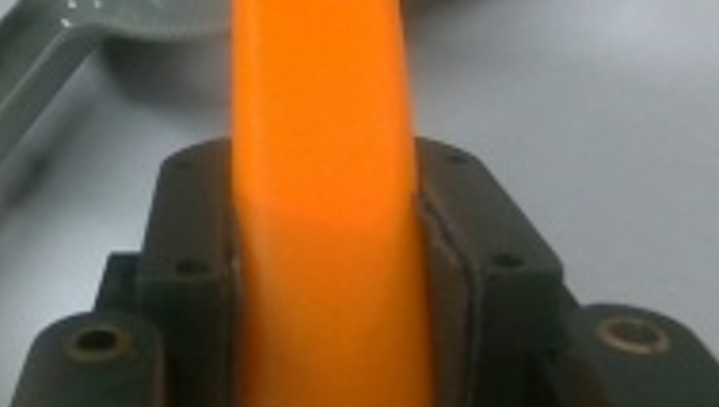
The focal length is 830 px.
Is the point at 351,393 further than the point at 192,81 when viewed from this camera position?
No

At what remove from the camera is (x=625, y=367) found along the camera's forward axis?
0.068 meters

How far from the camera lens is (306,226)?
8.2 centimetres

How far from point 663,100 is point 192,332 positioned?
130 mm

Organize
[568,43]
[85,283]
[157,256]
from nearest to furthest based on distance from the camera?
1. [157,256]
2. [568,43]
3. [85,283]

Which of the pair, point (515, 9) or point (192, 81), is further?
point (192, 81)

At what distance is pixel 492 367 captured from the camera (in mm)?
76

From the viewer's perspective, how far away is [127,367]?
64 millimetres

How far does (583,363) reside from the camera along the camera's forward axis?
6.8 centimetres

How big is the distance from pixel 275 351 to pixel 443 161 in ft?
0.104

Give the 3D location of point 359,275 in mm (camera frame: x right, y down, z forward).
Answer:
(0, 7, 82)

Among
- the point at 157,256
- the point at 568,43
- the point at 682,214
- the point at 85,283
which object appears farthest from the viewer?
the point at 85,283

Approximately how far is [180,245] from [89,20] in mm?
141

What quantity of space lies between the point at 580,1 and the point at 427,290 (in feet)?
0.409

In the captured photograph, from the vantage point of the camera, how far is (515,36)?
0.192 m

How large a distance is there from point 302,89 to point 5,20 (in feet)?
0.503

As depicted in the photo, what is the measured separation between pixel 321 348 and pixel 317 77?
2.6 cm

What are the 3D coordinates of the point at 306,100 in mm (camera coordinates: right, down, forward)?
(-6, -10, 82)

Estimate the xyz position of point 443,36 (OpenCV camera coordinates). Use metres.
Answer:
(0.019, -0.040, 0.200)

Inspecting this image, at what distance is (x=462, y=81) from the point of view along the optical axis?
192 mm

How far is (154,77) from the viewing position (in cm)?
22.9

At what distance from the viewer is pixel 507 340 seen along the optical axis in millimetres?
76
